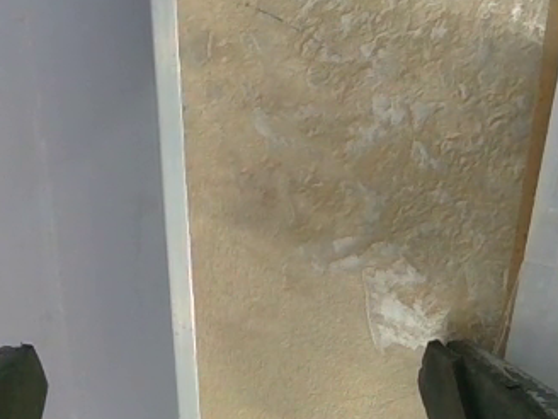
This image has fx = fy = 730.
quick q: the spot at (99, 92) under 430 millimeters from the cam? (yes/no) yes
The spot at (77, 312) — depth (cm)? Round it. 21
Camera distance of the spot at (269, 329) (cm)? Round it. 17
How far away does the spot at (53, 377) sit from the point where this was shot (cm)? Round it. 21
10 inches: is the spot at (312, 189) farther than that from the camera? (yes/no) no
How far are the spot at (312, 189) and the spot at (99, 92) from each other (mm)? 72
